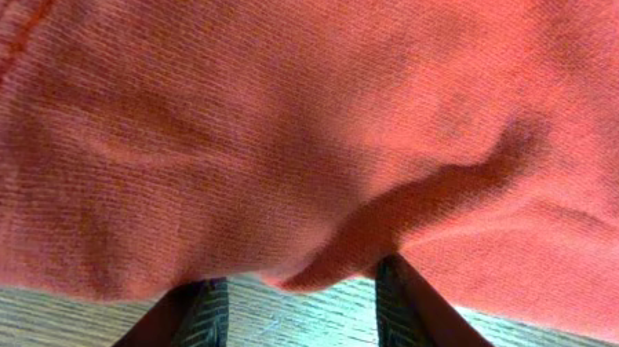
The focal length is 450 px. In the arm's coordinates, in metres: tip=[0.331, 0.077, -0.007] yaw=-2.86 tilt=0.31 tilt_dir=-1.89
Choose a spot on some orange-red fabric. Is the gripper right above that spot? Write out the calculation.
Orange-red fabric: pixel (295, 72)
Where the gripper would land: (299, 269)
Error right in the image ≈ -0.001 m
Error up in the image ≈ 0.042 m
Image right, in the arm's axes = (cos(yaw), sin(yaw)) = (cos(-2.86), sin(-2.86)) = (-0.961, -0.278)
Image up, in the arm's axes = (-sin(yaw), cos(yaw)) = (0.278, -0.961)
Move = error right * image right + error up * image up = -0.001 * (-0.961, -0.278) + 0.042 * (0.278, -0.961) = (0.013, -0.040) m
Goal = tip + move = (0.331, 0.077) + (0.013, -0.040) = (0.344, 0.037) m
Length of the move = sqrt(0.013^2 + (-0.040)^2) = 0.042 m
Lined up (within 0.02 m)? 0.042 >= 0.02, so no
